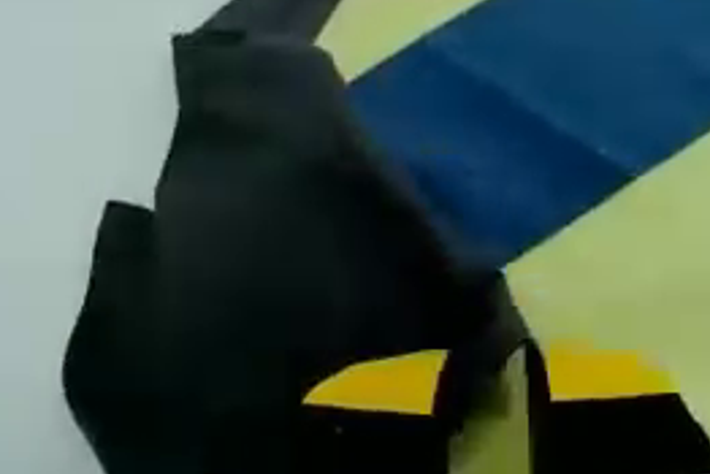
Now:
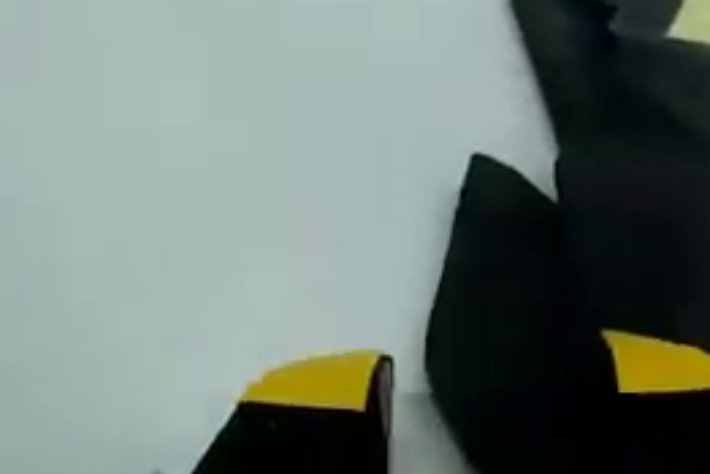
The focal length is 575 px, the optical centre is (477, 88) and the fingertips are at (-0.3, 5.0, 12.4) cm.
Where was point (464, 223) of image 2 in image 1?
[94, 273]
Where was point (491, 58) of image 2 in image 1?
[156, 112]
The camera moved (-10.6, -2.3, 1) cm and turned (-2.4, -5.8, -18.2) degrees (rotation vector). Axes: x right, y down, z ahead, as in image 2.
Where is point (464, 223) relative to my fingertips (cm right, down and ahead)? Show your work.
Match in image 1: (94, 273)
Lens distortion: too large to triangulate
Estimated depth: about 14.5 cm
Right of the camera = (x - centre x) * depth / focal length = (464 - 477) * 14.5 / 575 = -0.3 cm
Down from the camera = (y - centre y) * depth / focal length = (223 - 88) * 14.5 / 575 = 3.4 cm
Offset = (right, down, depth) - fingertips = (-0.3, 3.4, 14.5) - (-0.3, 5.0, 12.4) = (0.0, -1.6, 2.1) cm
If I closed now, would that point be between the fingertips? no
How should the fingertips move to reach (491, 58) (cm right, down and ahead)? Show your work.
Match in image 1: (156, 112)
Lens distortion: too large to triangulate
Estimated depth: about 19.8 cm
Right of the camera = (x - centre x) * depth / focal length = (491 - 477) * 19.8 / 575 = 0.5 cm
Down from the camera = (y - centre y) * depth / focal length = (58 - 88) * 19.8 / 575 = -1.0 cm
Offset = (right, down, depth) - fingertips = (0.5, -1.0, 19.8) - (-0.3, 5.0, 12.4) = (0.8, -6.0, 7.4) cm
If I closed now, would that point be between the fingertips? no
